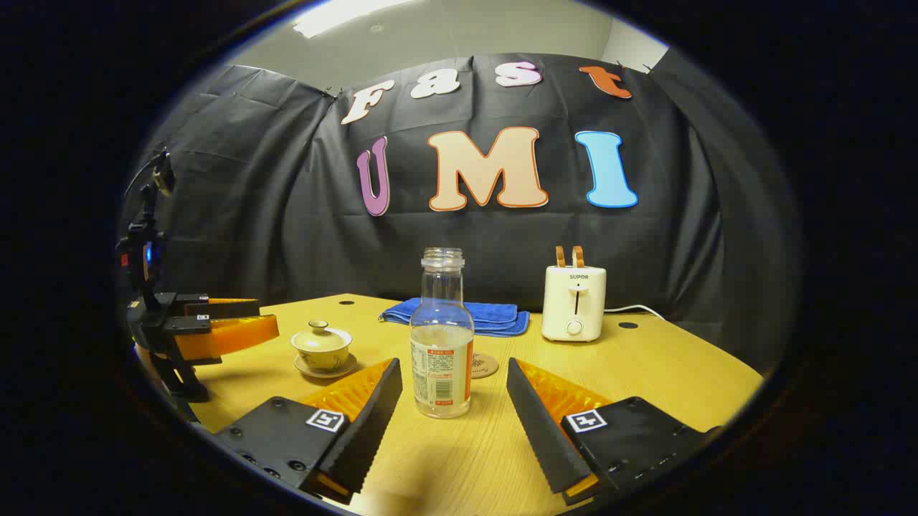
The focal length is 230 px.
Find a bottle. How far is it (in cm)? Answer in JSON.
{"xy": [442, 335], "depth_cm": 18.2}
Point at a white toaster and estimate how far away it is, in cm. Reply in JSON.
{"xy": [573, 302], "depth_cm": 39.1}
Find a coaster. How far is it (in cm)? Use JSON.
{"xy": [487, 365], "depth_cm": 32.4}
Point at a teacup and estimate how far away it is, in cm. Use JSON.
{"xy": [321, 346], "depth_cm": 24.7}
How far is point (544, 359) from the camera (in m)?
0.340
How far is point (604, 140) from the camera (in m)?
0.515
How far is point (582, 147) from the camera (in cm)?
54.8
